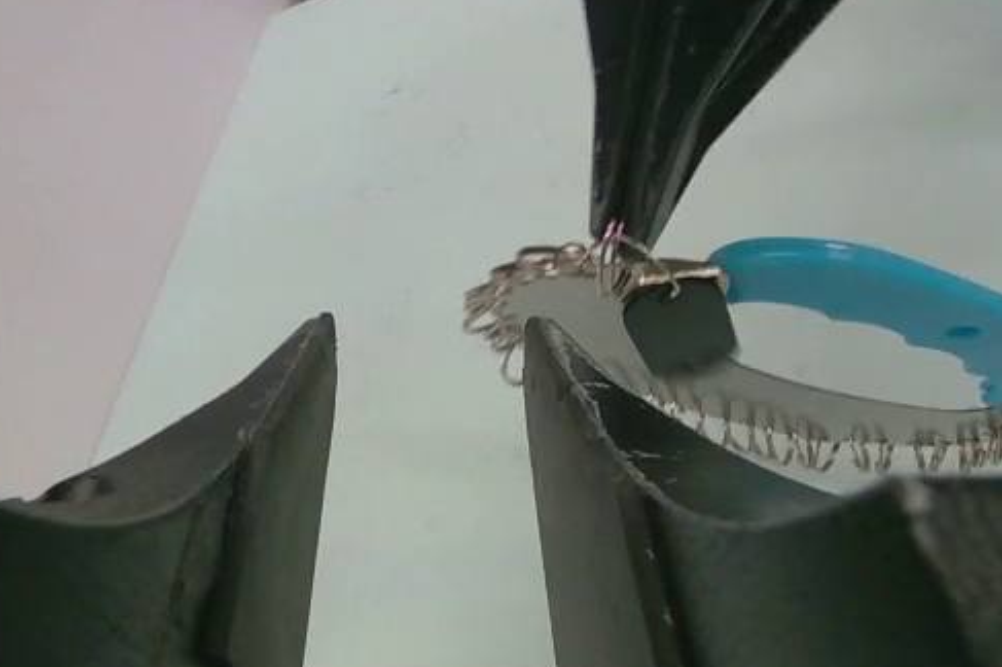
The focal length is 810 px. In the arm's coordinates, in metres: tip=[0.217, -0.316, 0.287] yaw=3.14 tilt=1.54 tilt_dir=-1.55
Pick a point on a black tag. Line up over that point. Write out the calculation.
Black tag: at (684, 334)
Spot straight below the gripper: (817, 618)
Gap right in the image ≈ 0.031 m, after correcting for the viewing angle (in raw pixels, the point is left of the landing spot)
Gap up in the image ≈ 0.019 m
Image right, in the arm's axes = (cos(yaw), sin(yaw)) = (cos(3.14), sin(3.14)) = (-1.000, 0.002)
Image up, in the arm's axes = (-sin(yaw), cos(yaw)) = (-0.002, -1.000)
Move = gap right · image right + gap up · image up = 0.031 · (-1.000, 0.002) + 0.019 · (-0.002, -1.000) = (-0.031, -0.019) m
Target = tip + move = (0.217, -0.316) + (-0.031, -0.019) = (0.186, -0.335) m
Length of the move = √((-0.031)² + (-0.019)²) = 0.036 m
Lined up to begin with (within 0.02 m)? 0.036 ≥ 0.02, so no
